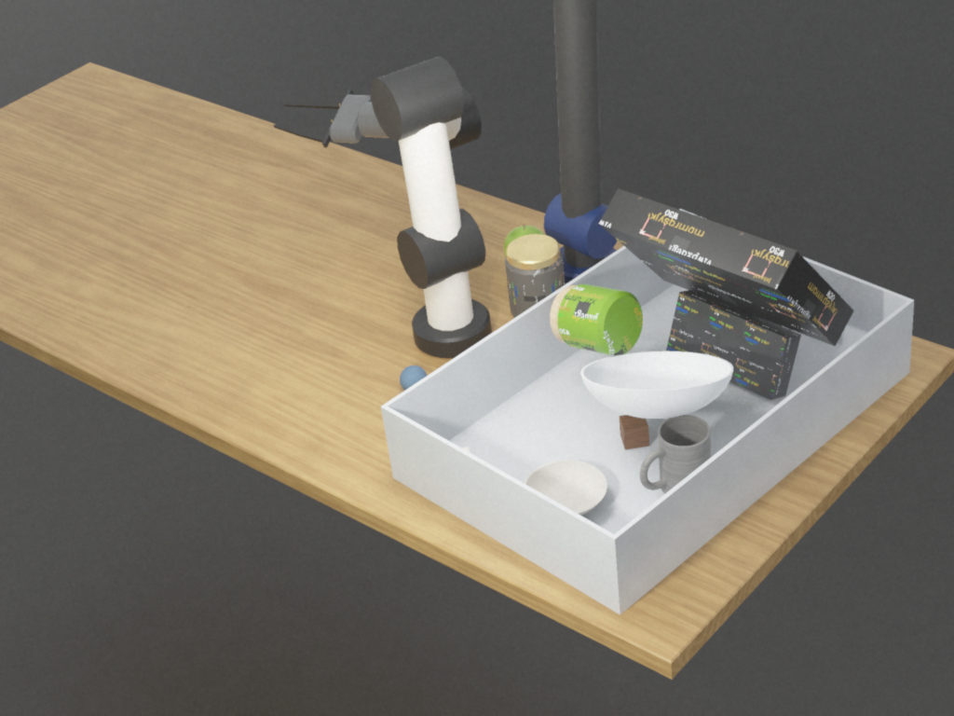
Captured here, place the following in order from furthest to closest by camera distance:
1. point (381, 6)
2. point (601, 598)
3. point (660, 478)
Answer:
point (381, 6), point (660, 478), point (601, 598)

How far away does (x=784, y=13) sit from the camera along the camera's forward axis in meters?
4.937

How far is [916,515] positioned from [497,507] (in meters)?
1.356

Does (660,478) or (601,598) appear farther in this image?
(660,478)

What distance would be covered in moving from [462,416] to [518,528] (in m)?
0.266

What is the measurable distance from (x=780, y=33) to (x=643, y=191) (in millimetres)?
955

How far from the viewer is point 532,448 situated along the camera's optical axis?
7.271 feet

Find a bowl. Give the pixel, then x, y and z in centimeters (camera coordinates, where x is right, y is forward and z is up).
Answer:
(569, 484), at (12.0, 214.3, -16.3)

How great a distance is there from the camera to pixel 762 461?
206.5 cm

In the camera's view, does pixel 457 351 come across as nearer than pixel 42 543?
Yes

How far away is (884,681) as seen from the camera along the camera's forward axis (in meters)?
2.804

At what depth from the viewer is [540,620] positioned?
118.27 inches

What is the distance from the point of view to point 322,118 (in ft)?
15.387

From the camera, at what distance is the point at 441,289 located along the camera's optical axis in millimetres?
2363

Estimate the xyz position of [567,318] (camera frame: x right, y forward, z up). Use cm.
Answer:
(12.1, 221.5, 5.3)

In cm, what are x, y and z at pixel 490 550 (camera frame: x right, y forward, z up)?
(1.7, 206.8, -24.0)

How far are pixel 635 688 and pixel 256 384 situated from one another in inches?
35.85

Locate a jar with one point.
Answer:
(596, 319)

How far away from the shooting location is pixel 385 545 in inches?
126.36
